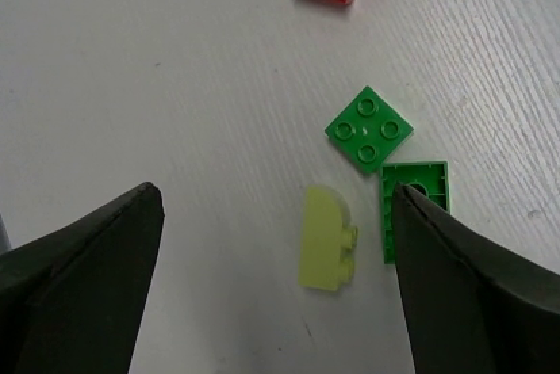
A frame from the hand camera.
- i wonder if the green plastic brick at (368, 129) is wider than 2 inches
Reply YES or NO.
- NO
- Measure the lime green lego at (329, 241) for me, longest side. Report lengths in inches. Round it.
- 2 inches
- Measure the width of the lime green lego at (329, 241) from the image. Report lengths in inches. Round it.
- 1 inch
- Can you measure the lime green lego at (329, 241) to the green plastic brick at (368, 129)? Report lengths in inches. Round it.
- 2 inches
